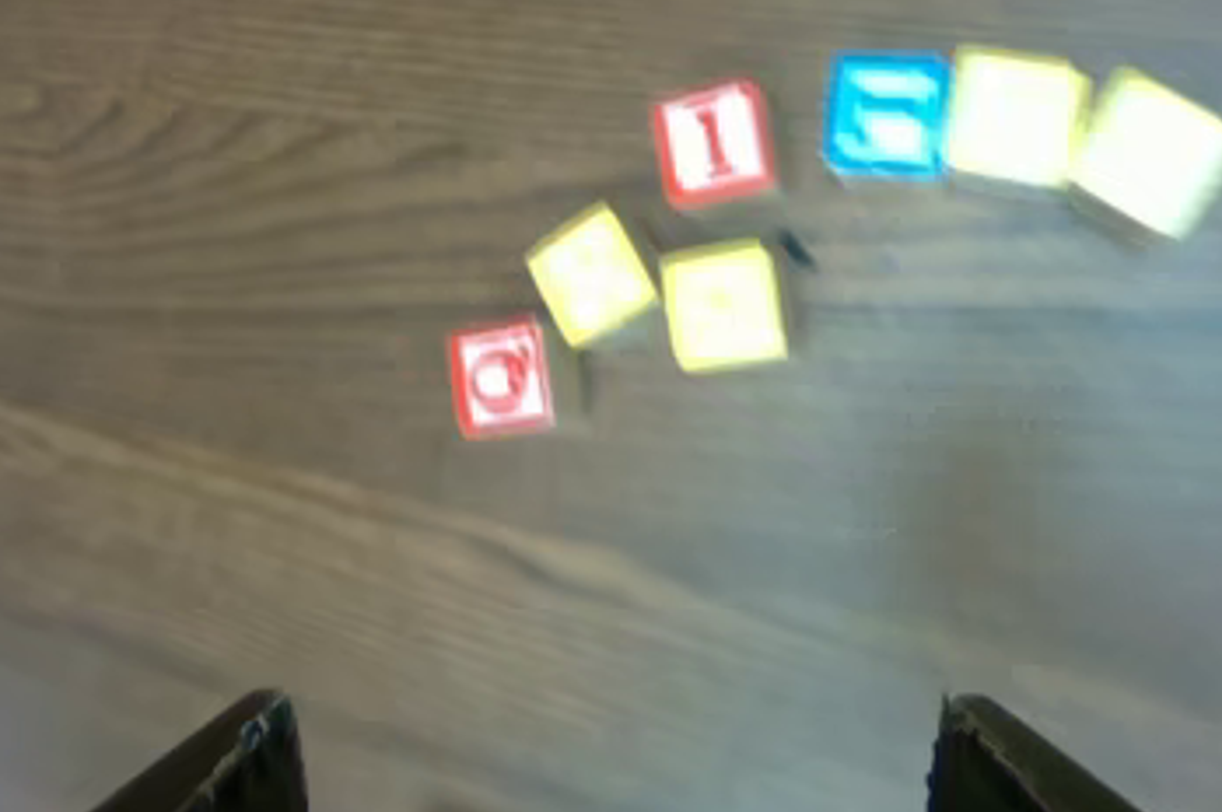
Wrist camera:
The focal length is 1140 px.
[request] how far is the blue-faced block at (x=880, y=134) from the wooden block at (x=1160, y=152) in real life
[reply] 66 mm
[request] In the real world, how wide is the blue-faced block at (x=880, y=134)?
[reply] 29 mm
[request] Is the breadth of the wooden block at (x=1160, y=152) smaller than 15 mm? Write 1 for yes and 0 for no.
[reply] 0
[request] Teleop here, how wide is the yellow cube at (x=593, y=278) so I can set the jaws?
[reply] 28 mm
